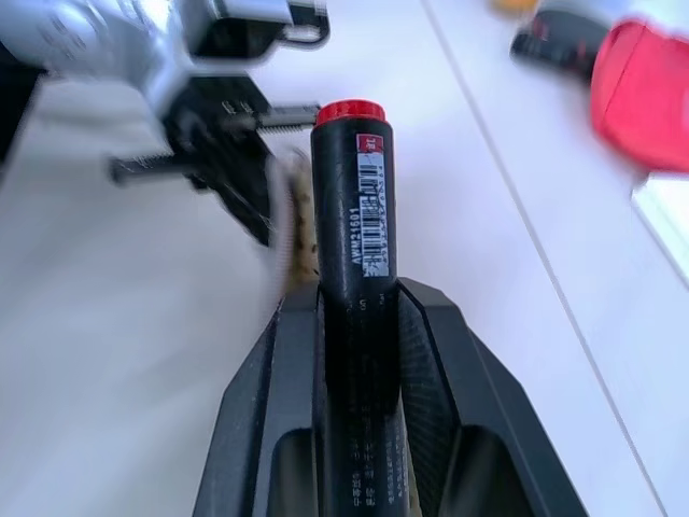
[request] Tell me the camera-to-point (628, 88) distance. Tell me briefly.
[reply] The z-distance from the camera to point (628, 88) is 46.5 centimetres.
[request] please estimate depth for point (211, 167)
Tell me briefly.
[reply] The estimated depth of point (211, 167) from the camera is 21.2 centimetres.
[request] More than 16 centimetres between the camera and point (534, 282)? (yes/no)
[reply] Yes
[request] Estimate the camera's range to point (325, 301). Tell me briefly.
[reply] From the viewpoint of this photo, point (325, 301) is 9.2 centimetres away.
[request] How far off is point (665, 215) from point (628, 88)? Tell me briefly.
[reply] Point (628, 88) and point (665, 215) sit about 17.0 centimetres from each other.
